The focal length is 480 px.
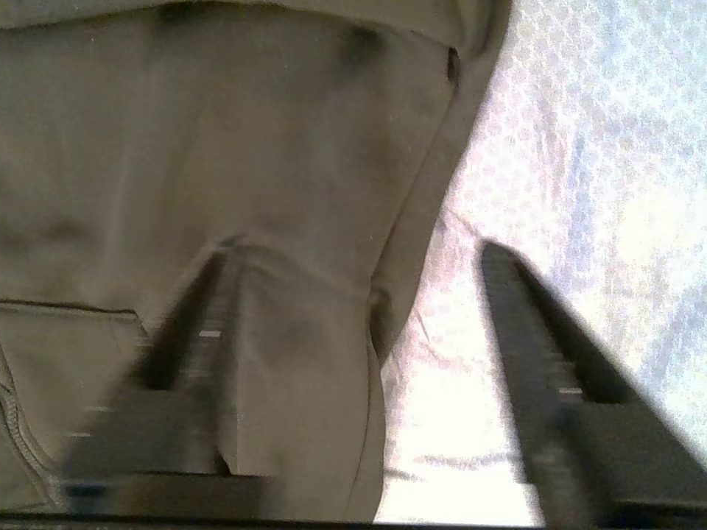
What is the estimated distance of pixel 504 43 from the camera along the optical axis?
20.8 centimetres

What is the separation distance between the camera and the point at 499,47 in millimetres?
200

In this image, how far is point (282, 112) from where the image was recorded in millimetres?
172

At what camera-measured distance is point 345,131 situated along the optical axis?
0.558 ft

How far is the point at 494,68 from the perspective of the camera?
20.2cm
